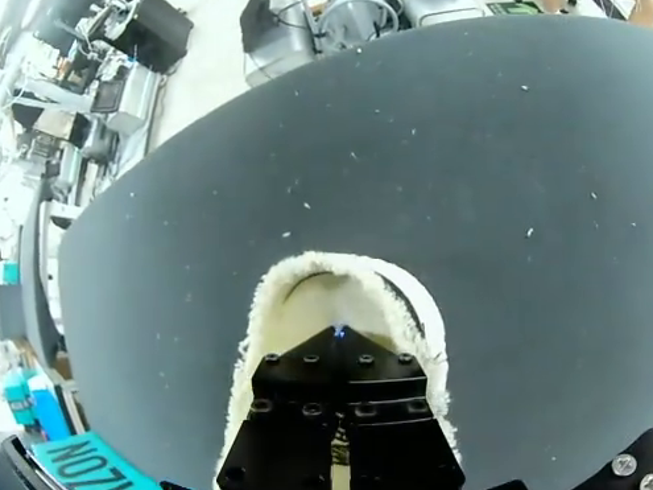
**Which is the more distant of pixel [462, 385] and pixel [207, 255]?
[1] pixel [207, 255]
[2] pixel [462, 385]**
1

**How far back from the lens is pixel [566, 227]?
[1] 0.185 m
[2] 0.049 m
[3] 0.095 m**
3

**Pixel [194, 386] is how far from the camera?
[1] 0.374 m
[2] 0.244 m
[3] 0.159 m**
3

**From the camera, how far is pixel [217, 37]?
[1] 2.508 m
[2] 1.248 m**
2

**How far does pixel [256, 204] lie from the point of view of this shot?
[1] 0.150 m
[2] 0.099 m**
1

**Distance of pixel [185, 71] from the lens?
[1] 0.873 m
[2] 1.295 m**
2

